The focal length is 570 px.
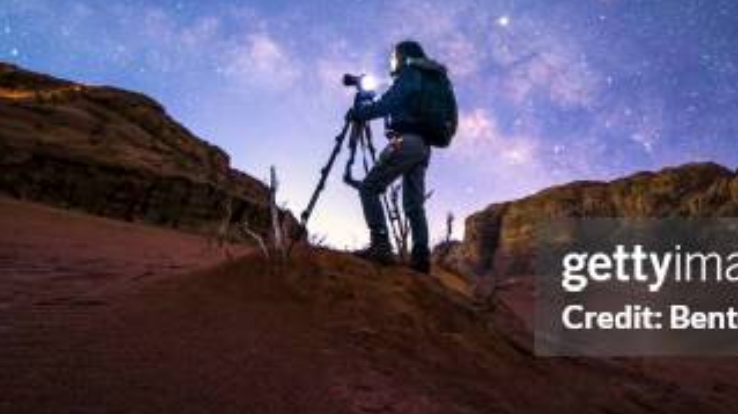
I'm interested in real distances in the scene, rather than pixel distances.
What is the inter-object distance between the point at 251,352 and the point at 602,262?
1226 cm

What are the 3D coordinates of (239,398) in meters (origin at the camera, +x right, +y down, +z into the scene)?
(-0.46, 0.69, 2.17)

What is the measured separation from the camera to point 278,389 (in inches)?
90.5

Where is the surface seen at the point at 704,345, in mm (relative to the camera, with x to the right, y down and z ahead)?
(5163, 2111, 8571)

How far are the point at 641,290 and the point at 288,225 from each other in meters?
9.62

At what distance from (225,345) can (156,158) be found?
20.7 meters

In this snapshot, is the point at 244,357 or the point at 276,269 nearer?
the point at 244,357

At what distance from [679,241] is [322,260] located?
1300 centimetres

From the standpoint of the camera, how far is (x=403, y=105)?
4692mm

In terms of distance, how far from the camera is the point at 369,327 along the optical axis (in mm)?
3205

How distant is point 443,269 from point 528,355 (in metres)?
1.98

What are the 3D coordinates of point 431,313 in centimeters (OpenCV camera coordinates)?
(40, 65, 359)

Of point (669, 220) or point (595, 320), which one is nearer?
point (595, 320)

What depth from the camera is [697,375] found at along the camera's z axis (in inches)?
251

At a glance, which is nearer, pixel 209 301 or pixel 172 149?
pixel 209 301

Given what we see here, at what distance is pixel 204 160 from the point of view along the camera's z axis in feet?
90.8

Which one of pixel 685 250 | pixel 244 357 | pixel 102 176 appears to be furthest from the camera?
pixel 102 176

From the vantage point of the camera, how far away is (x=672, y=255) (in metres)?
13.0

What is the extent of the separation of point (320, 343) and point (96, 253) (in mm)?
5975

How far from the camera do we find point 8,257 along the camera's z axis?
19.3 ft

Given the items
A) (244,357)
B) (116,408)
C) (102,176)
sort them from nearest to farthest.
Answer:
(116,408) < (244,357) < (102,176)

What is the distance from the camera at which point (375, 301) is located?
3483 mm

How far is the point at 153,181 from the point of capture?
20019 millimetres
